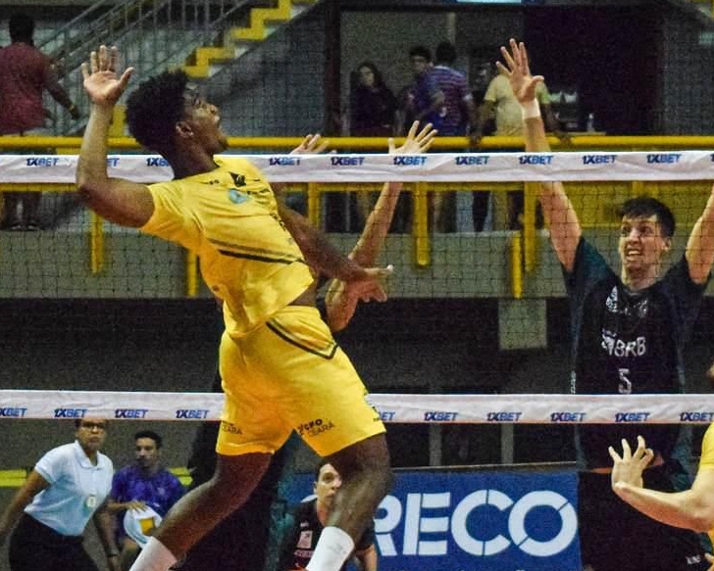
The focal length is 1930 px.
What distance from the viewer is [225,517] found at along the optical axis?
7.97m

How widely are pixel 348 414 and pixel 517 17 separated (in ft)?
55.3

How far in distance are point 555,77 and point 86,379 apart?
24.4 ft

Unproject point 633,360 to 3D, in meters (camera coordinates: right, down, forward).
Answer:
(1.20, 0.33, 8.36)

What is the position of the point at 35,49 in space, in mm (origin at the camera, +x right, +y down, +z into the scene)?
(-3113, -2292, 18708)

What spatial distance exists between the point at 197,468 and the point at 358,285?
6.71ft

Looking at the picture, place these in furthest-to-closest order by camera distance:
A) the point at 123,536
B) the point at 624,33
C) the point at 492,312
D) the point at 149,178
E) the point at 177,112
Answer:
the point at 624,33
the point at 492,312
the point at 123,536
the point at 149,178
the point at 177,112

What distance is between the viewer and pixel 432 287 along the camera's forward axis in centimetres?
1793

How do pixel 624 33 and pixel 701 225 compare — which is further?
pixel 624 33

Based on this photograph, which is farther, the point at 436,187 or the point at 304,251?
the point at 436,187

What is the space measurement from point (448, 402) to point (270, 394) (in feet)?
15.0

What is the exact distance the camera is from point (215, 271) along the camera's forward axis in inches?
295

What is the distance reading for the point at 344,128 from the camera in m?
21.2

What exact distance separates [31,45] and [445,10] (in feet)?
22.4

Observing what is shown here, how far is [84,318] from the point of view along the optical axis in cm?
1974

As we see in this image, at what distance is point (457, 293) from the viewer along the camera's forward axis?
17910mm

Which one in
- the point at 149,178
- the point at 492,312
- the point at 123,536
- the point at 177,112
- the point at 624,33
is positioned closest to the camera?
the point at 177,112

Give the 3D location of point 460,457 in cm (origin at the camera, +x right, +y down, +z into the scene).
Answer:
(109, 182, 2029)

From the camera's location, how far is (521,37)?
23.5m

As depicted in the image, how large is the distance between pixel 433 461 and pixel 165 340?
3.05m

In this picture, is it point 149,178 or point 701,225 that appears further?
point 149,178

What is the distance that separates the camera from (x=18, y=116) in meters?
18.6

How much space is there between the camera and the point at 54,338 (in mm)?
19814
